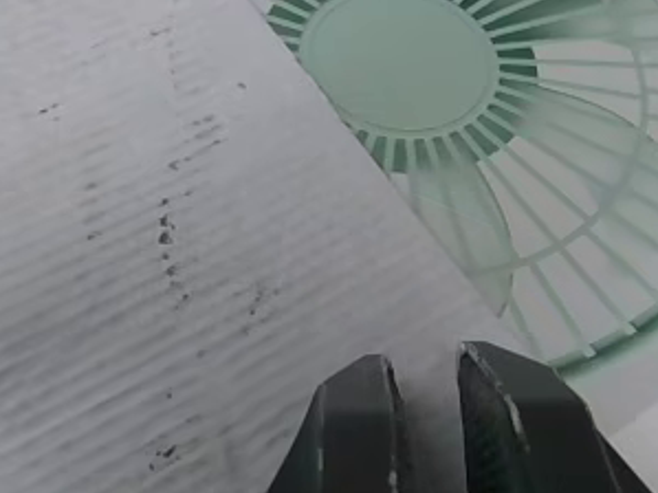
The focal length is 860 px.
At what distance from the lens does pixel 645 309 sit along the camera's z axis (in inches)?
4.66

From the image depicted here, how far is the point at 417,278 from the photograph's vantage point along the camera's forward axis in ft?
0.364

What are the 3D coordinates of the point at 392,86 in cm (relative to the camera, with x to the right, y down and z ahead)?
(1.0, -2.4, 13.4)

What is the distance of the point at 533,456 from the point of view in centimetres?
7.1

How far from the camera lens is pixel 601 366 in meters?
0.118

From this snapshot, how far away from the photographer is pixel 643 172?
0.420ft

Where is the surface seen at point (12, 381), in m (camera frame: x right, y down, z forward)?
(-0.037, 0.016, 0.100)

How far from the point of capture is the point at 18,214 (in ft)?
0.368

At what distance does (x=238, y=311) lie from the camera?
0.108 metres

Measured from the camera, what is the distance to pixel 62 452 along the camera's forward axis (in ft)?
0.319

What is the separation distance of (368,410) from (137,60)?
0.068 m

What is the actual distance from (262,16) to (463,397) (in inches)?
2.59

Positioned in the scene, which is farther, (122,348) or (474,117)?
(474,117)

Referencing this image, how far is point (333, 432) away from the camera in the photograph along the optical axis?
0.079 m

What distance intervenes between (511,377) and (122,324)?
0.158ft

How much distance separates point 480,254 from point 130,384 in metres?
0.051

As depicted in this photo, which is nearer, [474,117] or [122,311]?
[122,311]

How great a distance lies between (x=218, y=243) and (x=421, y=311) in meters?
0.028

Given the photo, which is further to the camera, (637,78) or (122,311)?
(637,78)

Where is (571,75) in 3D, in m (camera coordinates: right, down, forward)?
(0.038, -0.027, 0.137)

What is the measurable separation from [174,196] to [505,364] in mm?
50
